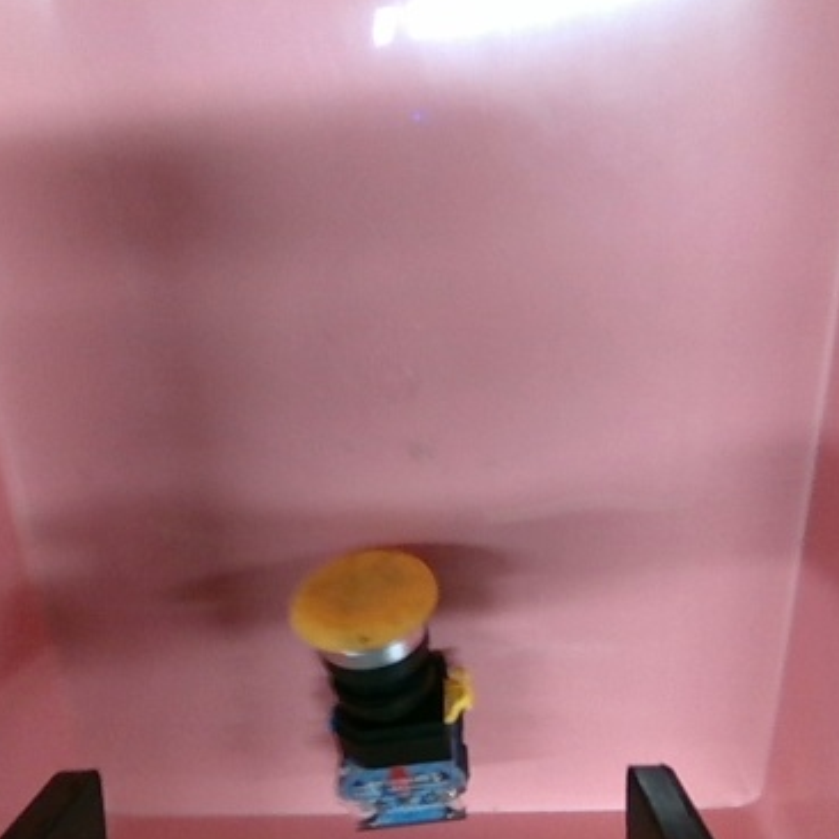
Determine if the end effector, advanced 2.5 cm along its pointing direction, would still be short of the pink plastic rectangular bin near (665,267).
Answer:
yep
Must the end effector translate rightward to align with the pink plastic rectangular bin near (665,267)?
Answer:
yep
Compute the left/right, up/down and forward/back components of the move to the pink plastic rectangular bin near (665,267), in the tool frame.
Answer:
right by 7.0 cm, up by 10.0 cm, forward by 6.2 cm
